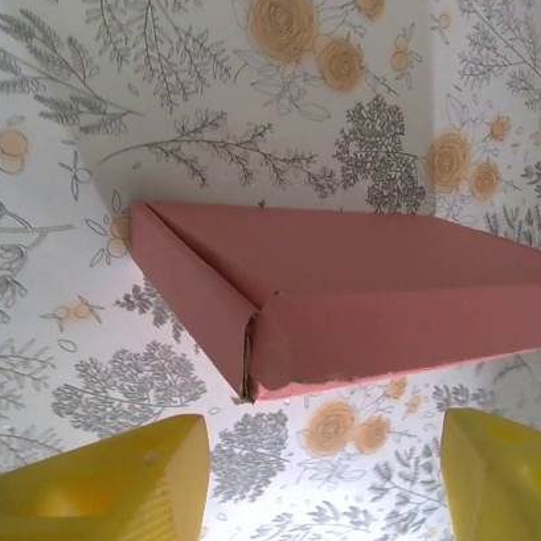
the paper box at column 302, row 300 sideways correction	Left 0.6 cm
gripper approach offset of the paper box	5.0 cm
